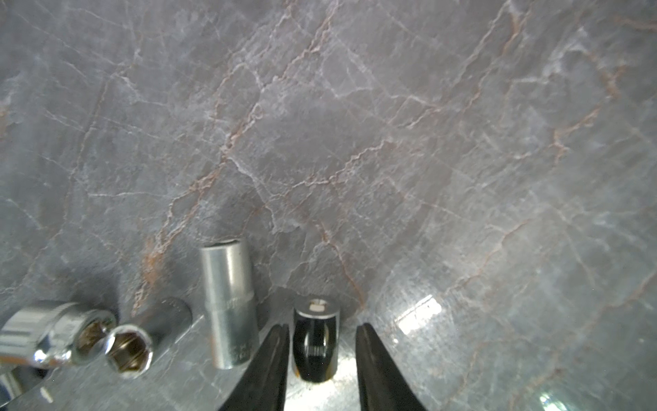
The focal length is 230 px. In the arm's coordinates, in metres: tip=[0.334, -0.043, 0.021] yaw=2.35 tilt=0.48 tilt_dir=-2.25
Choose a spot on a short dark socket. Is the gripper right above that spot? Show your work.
Short dark socket: pixel (315, 341)
Where the gripper would land: (323, 336)
Gap right in the picture ≈ -0.002 m
Gap up in the picture ≈ 0.002 m
Picture right, in the arm's axes = (cos(yaw), sin(yaw)) = (cos(2.35), sin(2.35)) = (-0.703, 0.711)
Picture up, in the arm's axes = (-sin(yaw), cos(yaw)) = (-0.711, -0.703)
Move = gap right × picture right + gap up × picture up = -0.002 × (-0.703, 0.711) + 0.002 × (-0.711, -0.703) = (0.000, -0.003) m
Target = tip + move = (0.334, -0.043) + (0.000, -0.003) = (0.334, -0.046) m
Length of the move = √(0.000² + (-0.003)²) = 0.003 m
Lined up (within 0.02 m)? 0.003 < 0.02, so yes
